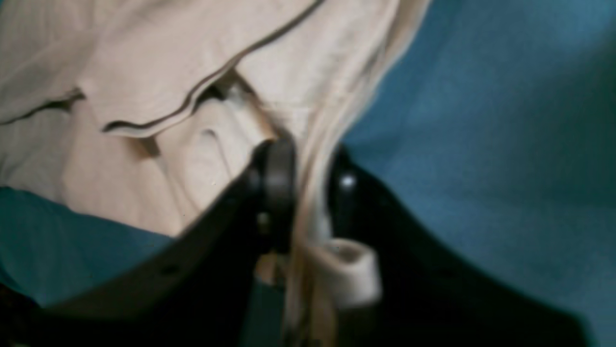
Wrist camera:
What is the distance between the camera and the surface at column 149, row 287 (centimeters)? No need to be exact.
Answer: 5 centimeters
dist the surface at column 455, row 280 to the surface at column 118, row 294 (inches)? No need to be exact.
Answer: 3 inches
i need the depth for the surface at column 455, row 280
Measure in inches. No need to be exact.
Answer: 2 inches
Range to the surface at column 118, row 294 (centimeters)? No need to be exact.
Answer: 5 centimeters
